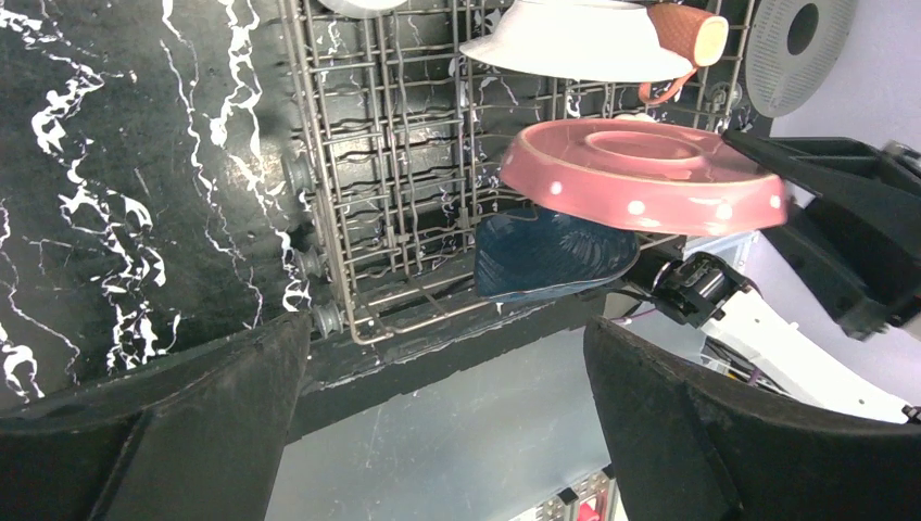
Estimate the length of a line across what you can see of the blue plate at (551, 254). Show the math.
True span ≈ 15.6 cm
Edge pixels: (476, 255), (638, 255)
Apparent span = 638 − 476 = 162 px
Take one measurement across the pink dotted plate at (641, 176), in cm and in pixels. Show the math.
True span ≈ 16.3 cm
Edge pixels: (503, 163), (783, 189)
Apparent span = √((783 − 503)² + (189 − 163)²) = 281 px
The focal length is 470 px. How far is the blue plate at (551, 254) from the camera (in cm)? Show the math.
Depth = focal length × true span ÷ apparent span = 470 × 15.6 ÷ 162 = 45.3 cm
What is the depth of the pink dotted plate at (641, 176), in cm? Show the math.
Depth = focal length × true span ÷ apparent span = 470 × 16.3 ÷ 281 = 27.3 cm
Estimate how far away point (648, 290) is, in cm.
62.3
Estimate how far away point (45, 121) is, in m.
0.316
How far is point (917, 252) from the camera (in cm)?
22.1
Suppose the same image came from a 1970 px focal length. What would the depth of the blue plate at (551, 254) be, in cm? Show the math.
Depth = focal length × true span ÷ apparent span = 1970 × 15.6 ÷ 162 = 189.7 cm
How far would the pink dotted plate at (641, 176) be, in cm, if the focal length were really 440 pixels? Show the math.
Depth = focal length × true span ÷ apparent span = 440 × 16.3 ÷ 281 = 25.5 cm
